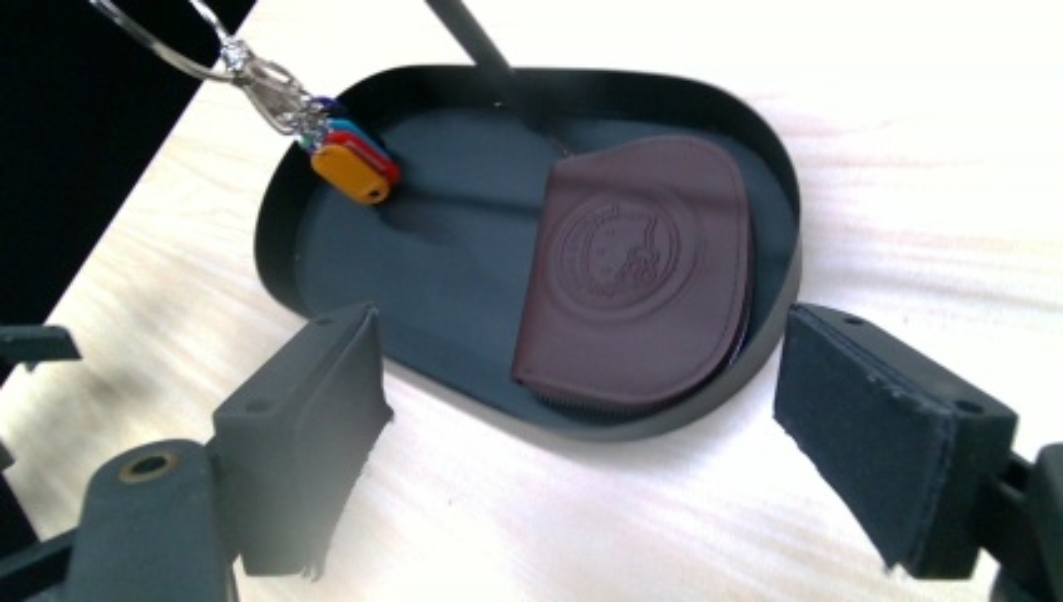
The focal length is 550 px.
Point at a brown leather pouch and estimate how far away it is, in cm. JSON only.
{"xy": [635, 302], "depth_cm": 19.5}
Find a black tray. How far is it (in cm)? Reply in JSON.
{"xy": [427, 254], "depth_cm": 28.7}
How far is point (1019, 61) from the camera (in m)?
0.194
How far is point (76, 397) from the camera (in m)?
0.399
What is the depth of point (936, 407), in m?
0.065
